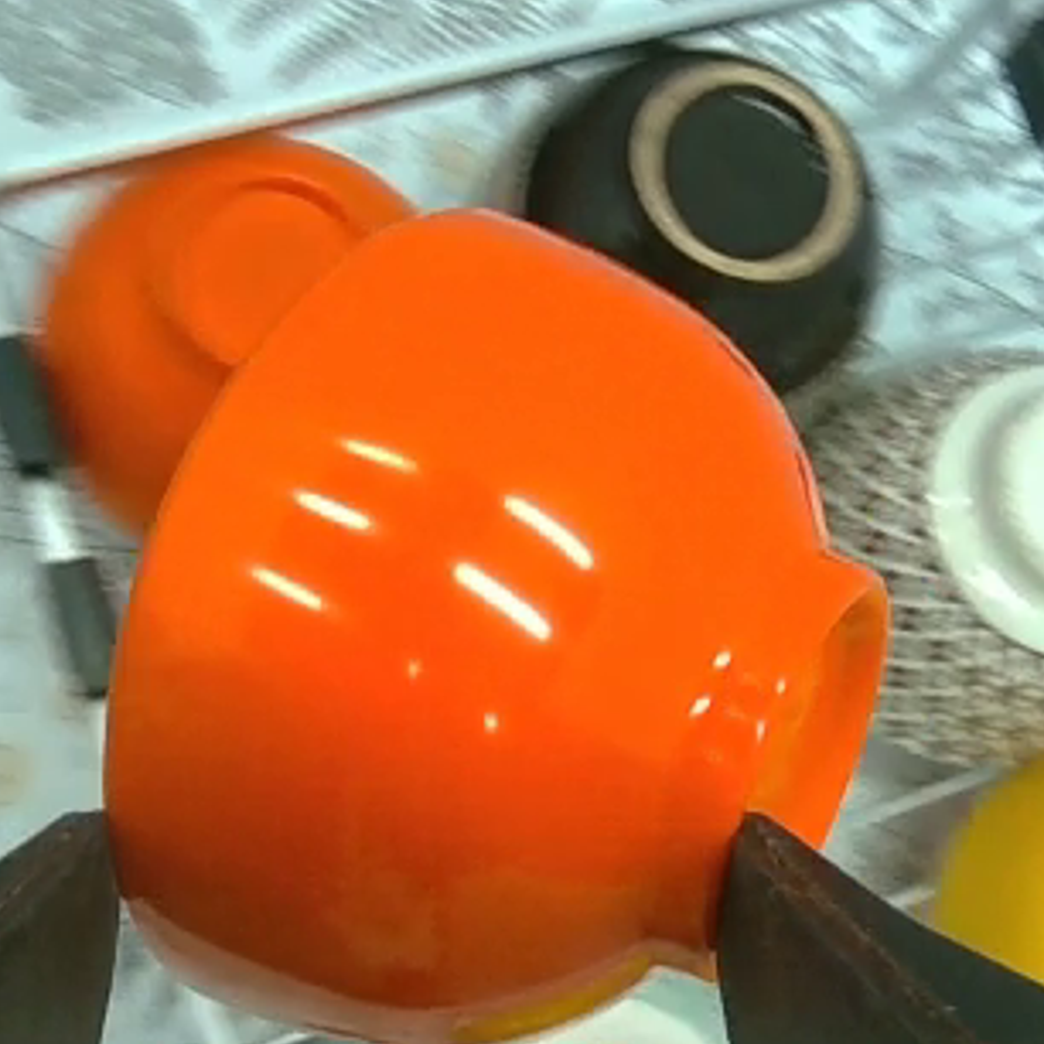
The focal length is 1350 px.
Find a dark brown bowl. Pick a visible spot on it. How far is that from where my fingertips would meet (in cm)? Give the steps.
Where the fingertips would meet: pixel (418, 846), depth ≈ 14.9 cm
Dark brown bowl: pixel (697, 165), depth ≈ 30.7 cm
Forward = object depth − fingertip depth = 30.7 − 14.9 = 15.8 cm
Right of the fingertips ≈ 6.3 cm
Down from the fingertips ≈ -13.6 cm
Straight-line distance = √(forward² + right² + down²) = √(15.8² + 6.3² + (-13.6)²) = 21.8 cm
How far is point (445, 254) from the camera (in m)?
0.144
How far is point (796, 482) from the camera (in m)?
0.151
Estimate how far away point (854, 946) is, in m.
0.103
